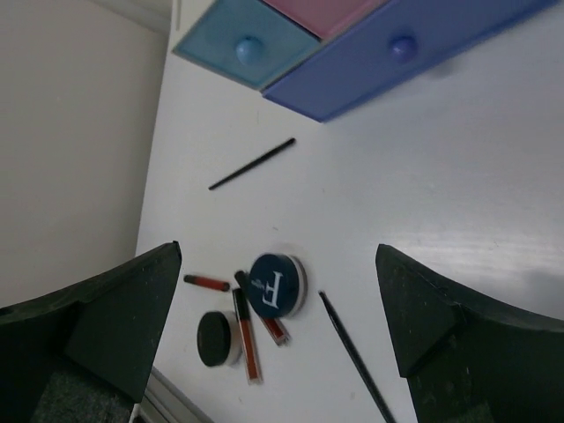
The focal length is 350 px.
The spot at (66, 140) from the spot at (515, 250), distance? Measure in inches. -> About 29.9 in.
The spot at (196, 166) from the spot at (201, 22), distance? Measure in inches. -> About 13.7 in.
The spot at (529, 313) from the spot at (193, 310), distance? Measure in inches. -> About 18.5 in.
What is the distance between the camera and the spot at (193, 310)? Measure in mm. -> About 490 mm.
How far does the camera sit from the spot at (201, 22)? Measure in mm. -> About 224 mm.
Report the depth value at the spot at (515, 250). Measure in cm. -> About 20.9 cm.
